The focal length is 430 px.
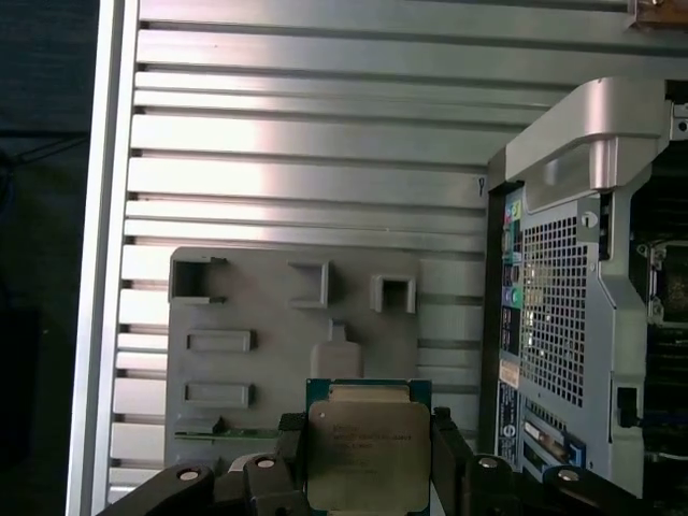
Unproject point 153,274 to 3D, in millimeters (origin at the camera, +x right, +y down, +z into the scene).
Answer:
(-170, 11, 383)

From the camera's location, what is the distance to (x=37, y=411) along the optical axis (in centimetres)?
121.9

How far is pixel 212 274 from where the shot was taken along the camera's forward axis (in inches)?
14.79

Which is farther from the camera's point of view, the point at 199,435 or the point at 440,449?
the point at 199,435

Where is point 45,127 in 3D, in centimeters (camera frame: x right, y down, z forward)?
(-89.4, -40.8, 127.4)

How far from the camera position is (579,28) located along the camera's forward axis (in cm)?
39.2

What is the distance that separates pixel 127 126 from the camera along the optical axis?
0.387m

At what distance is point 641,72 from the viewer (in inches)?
15.39

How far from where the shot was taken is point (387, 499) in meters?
0.147

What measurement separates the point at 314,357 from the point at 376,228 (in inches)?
6.96

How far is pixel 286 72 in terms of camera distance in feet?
1.281

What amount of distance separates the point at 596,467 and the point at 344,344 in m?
0.146

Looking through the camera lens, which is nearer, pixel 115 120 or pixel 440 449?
pixel 440 449

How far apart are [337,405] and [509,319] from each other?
0.241m

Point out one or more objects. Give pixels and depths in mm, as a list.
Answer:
- cpu (368, 448): 148 mm

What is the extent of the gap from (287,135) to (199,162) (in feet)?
0.274

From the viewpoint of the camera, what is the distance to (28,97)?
1278mm

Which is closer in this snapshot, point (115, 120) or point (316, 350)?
point (316, 350)
